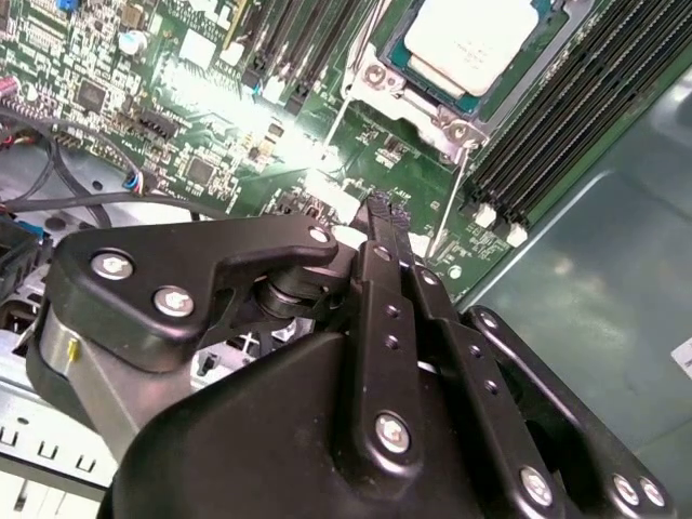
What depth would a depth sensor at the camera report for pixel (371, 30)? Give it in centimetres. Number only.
17.9
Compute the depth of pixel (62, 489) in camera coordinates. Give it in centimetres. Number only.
22.7
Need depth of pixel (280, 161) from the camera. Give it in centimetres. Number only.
21.4
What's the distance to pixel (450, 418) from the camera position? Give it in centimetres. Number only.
8.2
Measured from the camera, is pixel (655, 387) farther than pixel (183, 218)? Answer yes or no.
no
